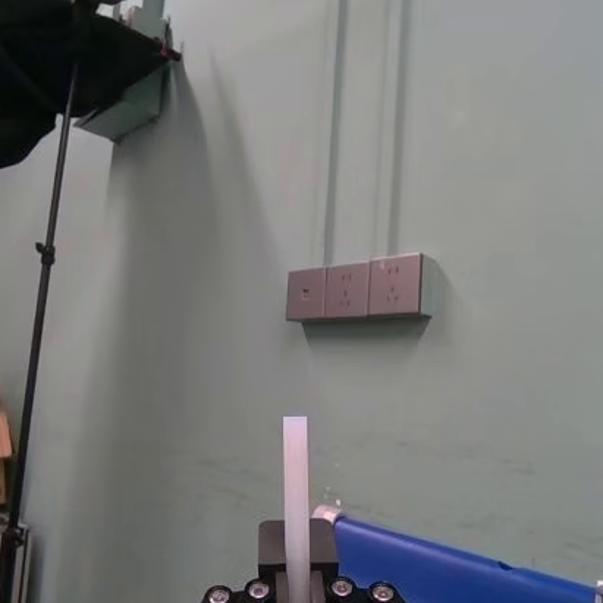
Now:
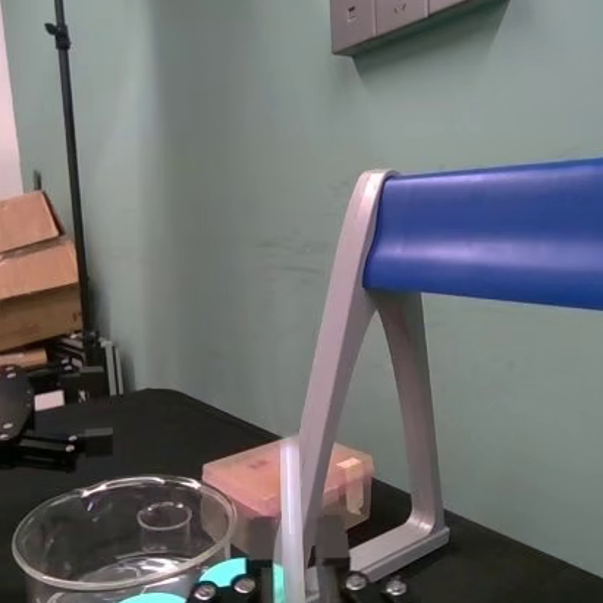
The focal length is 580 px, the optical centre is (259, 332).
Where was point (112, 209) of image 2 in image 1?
[53, 390]
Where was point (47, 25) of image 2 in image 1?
[37, 244]
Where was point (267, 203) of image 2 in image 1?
[211, 424]
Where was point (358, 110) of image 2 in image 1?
[303, 367]
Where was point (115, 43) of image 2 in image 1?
[87, 247]
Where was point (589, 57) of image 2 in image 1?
[488, 378]
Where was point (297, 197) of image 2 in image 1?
[239, 426]
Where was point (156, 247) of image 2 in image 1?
[92, 437]
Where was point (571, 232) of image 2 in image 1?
out of view
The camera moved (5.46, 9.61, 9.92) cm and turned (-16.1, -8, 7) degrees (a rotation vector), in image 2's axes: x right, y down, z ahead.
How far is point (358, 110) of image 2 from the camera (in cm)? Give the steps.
Match in image 1: (303, 367)
Lens distortion: small
Corrected for the turn = (303, 367) rotated by (16.1, 8, -7) degrees = (382, 190)
Parallax in y = 190 - 110 = 80 px
Pixels from centre = 190 - 332 = -142 px
Depth = (focal length * move down - pixels from centre * move ahead) / parallax = (580 * 9.61 - (-142) * 9.92) / 80 = (5573.8 - (-1408.64)) / 80 = 6982.44 / 80 = 87.3 cm
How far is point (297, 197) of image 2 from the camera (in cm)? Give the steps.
Match in image 1: (239, 426)
Lens distortion: small
Corrected for the turn = (239, 426) rotated by (16.1, 8, -7) degrees = (322, 259)
Parallax in y = 259 - 197 = 62 px
Pixels from centre = 259 - 332 = -73 px
Depth = (focal length * move down - pixels from centre * move ahead) / parallax = (580 * 9.61 - (-73) * 9.92) / 62 = (5573.8 - (-724.16)) / 62 = 6297.96 / 62 = 101.6 cm
